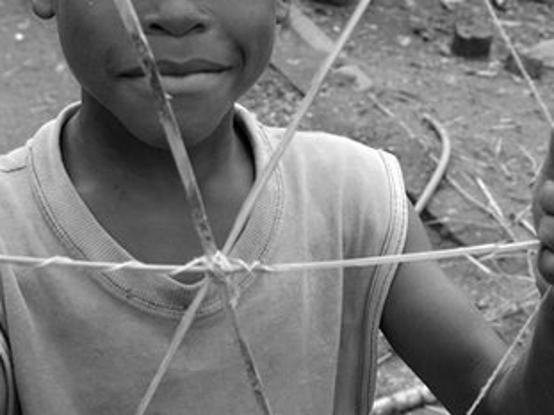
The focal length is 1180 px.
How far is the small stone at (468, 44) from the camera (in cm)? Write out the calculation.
Opposite edges: (450, 41), (493, 41)
Physical size ≈ 15.0 cm
Size in the image = 493 - 450 = 43 px
Distance from the camera = focal length × physical size / size in the image = 1180 × 15.0 / 43 = 411.6 cm
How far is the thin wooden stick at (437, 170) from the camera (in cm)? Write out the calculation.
Opposite edges: (429, 113), (420, 213)
Physical size ≈ 26.9 cm
Size in the image = √((429 - 420)² + (213 - 113)²) = 100 px
Distance from the camera = focal length × physical size / size in the image = 1180 × 26.9 / 100 = 317.4 cm
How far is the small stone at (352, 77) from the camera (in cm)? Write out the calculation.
Opposite edges: (340, 66), (371, 89)
Physical size ≈ 12.0 cm
Size in the image = √((371 - 340)² + (89 - 66)²) = 39 px
Distance from the camera = focal length × physical size / size in the image = 1180 × 12.0 / 39 = 363.1 cm
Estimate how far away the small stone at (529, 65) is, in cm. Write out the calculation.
Opposite edges: (503, 62), (544, 69)
Physical size ≈ 14.0 cm
Size in the image = √((544 - 503)² + (69 - 62)²) = 42 px
Distance from the camera = focal length × physical size / size in the image = 1180 × 14.0 / 42 = 393.3 cm
